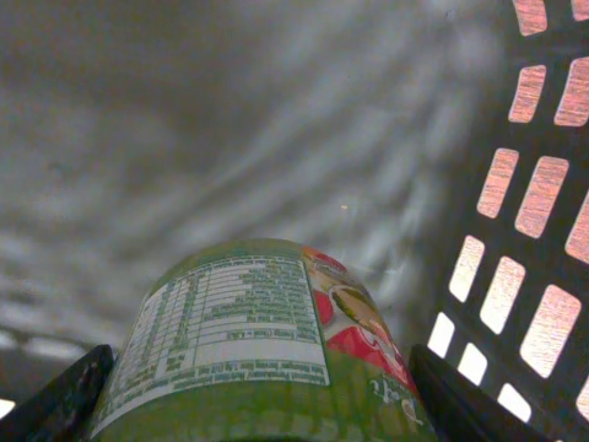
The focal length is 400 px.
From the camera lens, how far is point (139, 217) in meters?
0.18

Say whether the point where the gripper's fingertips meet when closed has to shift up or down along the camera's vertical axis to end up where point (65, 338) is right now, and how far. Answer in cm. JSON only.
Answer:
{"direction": "down", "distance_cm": 2.6}

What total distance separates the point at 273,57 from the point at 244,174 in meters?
0.05

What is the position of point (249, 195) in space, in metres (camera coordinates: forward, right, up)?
(0.180, -0.021, 0.011)

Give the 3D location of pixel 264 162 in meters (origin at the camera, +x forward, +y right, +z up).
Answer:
(0.176, -0.014, 0.026)

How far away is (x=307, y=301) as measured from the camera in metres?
0.08

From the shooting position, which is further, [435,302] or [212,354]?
[435,302]

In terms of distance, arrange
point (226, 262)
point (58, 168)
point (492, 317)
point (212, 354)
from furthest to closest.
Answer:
point (58, 168)
point (492, 317)
point (226, 262)
point (212, 354)

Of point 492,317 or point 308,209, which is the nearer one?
point 492,317

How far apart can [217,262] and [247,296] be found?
0.01m

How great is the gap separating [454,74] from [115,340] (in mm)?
201

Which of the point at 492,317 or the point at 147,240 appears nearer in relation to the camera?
the point at 492,317

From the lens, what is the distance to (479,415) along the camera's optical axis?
65 mm

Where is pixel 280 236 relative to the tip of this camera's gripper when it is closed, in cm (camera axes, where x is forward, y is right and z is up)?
(9.1, 0.0, 2.7)

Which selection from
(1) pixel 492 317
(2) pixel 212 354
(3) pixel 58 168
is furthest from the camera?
(3) pixel 58 168

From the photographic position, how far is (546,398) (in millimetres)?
119

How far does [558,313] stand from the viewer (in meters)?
0.12

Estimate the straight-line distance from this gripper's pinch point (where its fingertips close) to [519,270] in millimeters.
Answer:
93

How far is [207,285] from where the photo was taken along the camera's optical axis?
8.1cm

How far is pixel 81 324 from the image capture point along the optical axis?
0.638ft

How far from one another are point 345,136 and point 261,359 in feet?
0.42

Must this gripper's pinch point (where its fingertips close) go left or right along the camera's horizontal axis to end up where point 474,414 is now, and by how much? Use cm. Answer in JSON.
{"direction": "right", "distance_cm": 3.6}

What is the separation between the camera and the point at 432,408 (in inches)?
2.81

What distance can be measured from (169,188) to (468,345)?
0.458 ft

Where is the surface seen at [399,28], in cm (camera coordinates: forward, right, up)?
(16.3, 4.2, 7.7)

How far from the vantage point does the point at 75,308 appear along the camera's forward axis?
19.2 centimetres

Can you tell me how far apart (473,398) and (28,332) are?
211 millimetres
